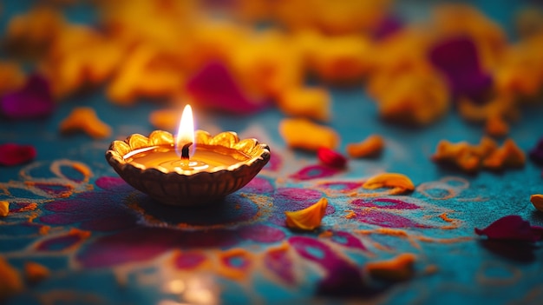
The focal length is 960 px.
From the viewpoint of this photo, the magenta petal located at (221,91) is 592 millimetres away.
In camera coordinates, the yellow marigold petal located at (307,135) has a depth of 531 millimetres.
Taking depth into account, the yellow marigold petal located at (307,135) and the red petal located at (512,229) are 155 millimetres apart.
The camera's distance to the diya lamp comes out to 421 millimetres.
Between the spot at pixel (179,9) and the spot at pixel (155,155), the greater distance from the camera belongs to the spot at pixel (179,9).
